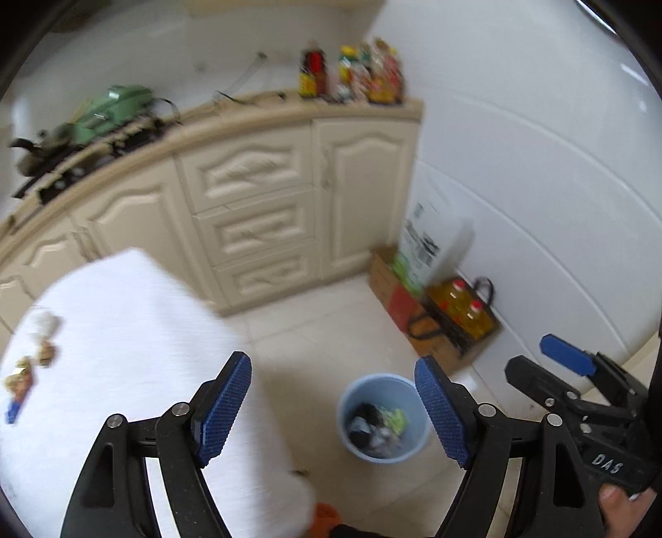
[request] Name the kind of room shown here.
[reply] It is a kitchen with cream cabinets and a light tiled floor.
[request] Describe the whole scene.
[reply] A kitchen with cream cabinets has a stove with a green pot on the counter and a group of bottles near the corner. A light blue bin with some trash in it stands on the tiled floor, near a white bag and a box holding bottles of yellow liquid. A white-covered table with a few small items is on the left, and black gripper jaws with blue pads are in the foreground.
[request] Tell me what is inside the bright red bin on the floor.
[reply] The bin is light blue, and it holds some trash.
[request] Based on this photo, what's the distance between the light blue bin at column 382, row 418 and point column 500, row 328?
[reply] About 49.0 cm.
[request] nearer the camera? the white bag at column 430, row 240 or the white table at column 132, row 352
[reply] Going with the white table.
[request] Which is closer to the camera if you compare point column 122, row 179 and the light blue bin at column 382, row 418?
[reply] Pretty sure it's point column 122, row 179.
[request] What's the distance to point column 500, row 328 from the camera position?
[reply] Roughly 73.5 cm from the viewpoint.
